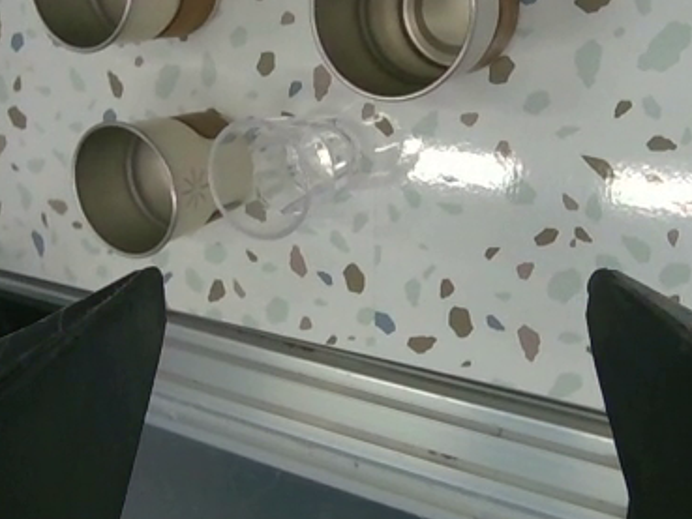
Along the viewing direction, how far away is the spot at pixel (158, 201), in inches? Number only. 18.4
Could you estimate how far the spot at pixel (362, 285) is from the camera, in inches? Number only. 17.8
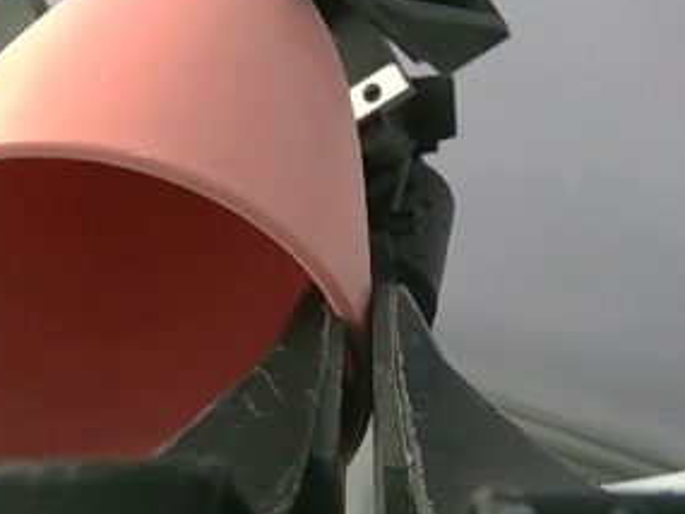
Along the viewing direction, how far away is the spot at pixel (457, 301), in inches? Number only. 31.5
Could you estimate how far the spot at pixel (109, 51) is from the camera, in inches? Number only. 5.4
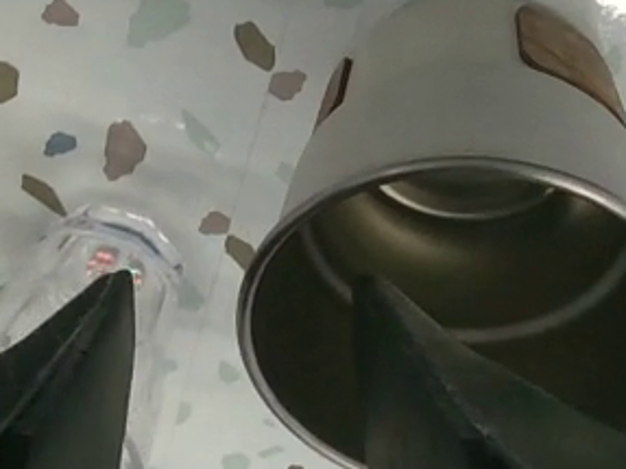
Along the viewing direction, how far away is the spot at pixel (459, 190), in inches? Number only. 8.8
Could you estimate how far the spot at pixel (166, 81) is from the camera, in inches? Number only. 8.7
